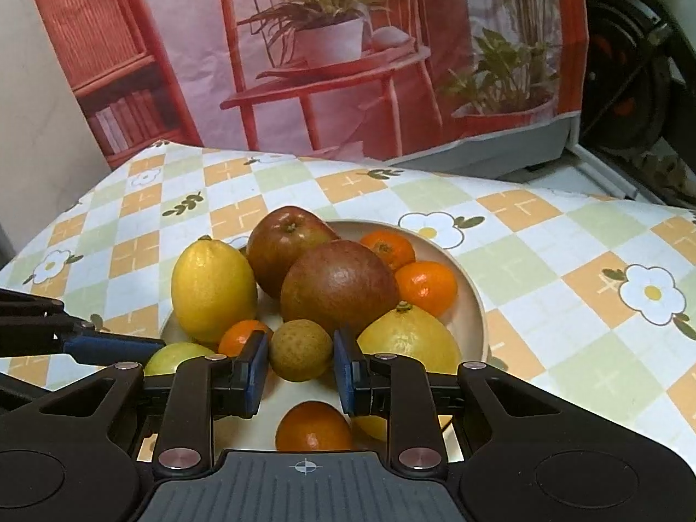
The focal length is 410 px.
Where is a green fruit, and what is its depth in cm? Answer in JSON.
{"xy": [299, 351], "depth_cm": 14.0}
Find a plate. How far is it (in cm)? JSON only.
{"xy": [467, 323], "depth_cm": 21.6}
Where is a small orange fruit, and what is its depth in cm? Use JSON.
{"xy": [427, 284], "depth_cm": 22.4}
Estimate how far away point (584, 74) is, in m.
0.88
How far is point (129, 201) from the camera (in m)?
0.48
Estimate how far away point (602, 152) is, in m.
1.00
